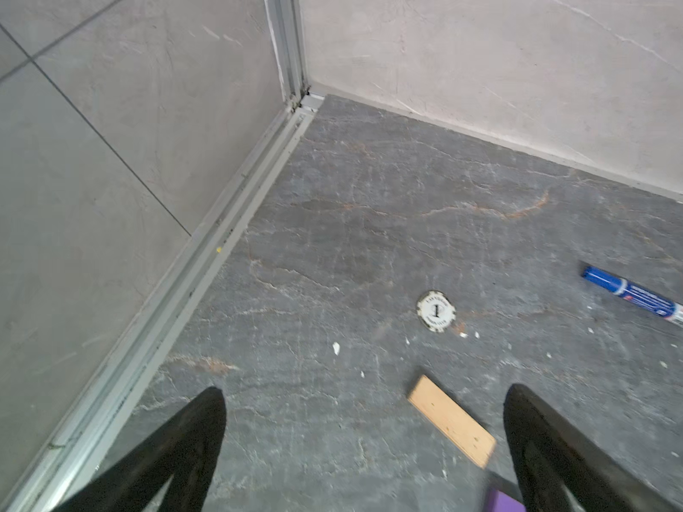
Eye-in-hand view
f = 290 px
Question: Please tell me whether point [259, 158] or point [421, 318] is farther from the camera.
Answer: Point [259, 158].

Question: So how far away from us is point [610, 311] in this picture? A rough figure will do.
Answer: 12 in.

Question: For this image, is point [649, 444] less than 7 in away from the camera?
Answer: No.

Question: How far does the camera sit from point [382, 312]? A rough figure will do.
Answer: 12 in.

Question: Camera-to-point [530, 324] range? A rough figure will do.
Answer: 11 in.

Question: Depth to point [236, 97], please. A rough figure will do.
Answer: 15 in.

